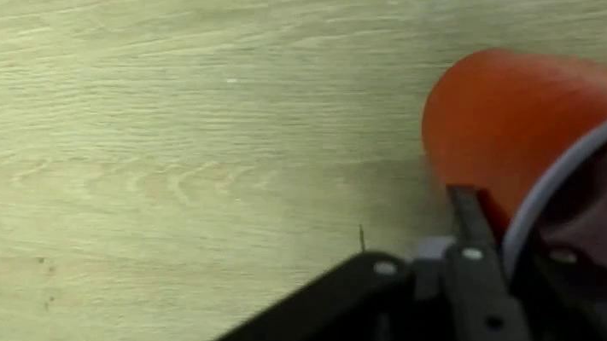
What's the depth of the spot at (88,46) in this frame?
Depth: 0.335 m.
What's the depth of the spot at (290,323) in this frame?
Depth: 0.104 m.
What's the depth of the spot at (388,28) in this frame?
Depth: 0.280 m.
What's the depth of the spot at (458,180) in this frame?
Depth: 0.189 m.
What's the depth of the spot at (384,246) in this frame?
Depth: 0.326 m.
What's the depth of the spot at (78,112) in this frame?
Depth: 0.355 m.
